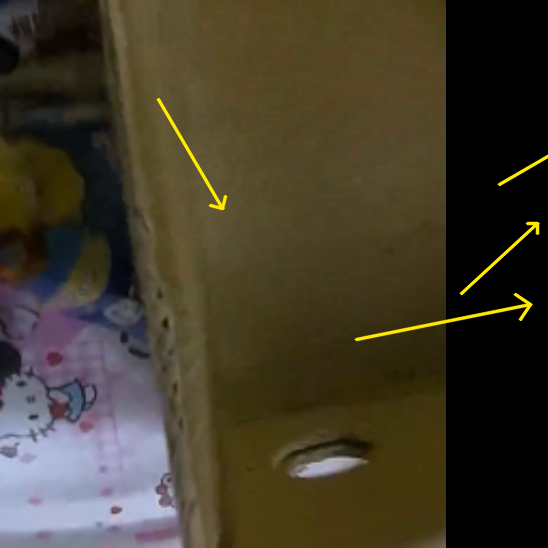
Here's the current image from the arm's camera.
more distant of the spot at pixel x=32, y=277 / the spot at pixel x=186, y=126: spot at pixel x=186, y=126
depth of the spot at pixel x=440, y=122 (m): 0.157
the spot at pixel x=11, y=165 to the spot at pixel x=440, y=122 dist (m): 0.161
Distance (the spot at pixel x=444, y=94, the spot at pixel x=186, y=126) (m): 0.114
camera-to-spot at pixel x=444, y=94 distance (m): 0.159
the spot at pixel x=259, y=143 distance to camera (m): 0.149
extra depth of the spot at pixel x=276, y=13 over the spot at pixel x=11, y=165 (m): 0.060
